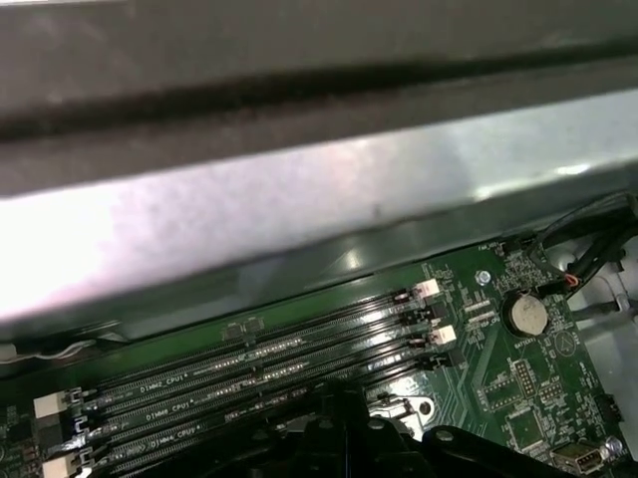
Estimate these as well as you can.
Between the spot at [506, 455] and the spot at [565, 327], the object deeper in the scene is the spot at [565, 327].
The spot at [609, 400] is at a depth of 19.4 cm.
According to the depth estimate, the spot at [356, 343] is 17.4 cm from the camera.
